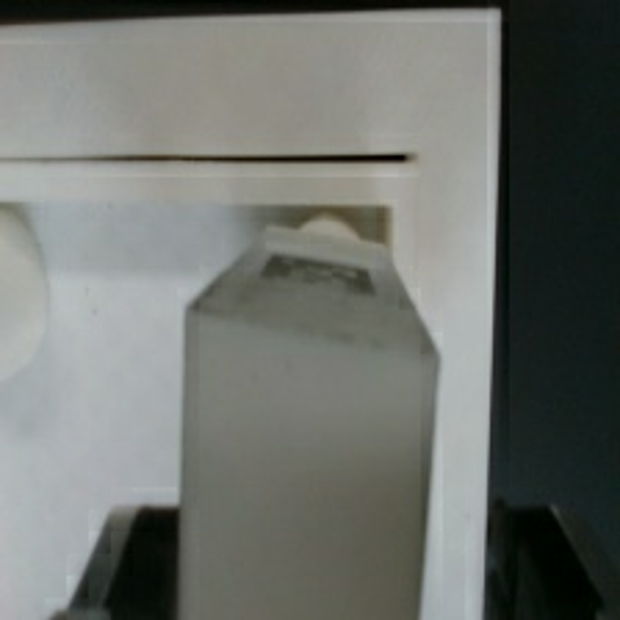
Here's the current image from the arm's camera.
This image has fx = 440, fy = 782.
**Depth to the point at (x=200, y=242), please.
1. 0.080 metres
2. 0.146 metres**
2. 0.146 metres

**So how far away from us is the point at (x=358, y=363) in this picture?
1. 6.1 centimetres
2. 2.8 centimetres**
1. 6.1 centimetres

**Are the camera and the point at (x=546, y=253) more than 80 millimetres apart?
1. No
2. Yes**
2. Yes

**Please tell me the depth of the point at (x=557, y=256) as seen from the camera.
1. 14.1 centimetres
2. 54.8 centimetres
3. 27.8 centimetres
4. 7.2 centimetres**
1. 14.1 centimetres

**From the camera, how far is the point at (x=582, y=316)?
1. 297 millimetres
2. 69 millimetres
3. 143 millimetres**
3. 143 millimetres

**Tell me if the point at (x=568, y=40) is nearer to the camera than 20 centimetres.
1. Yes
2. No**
1. Yes

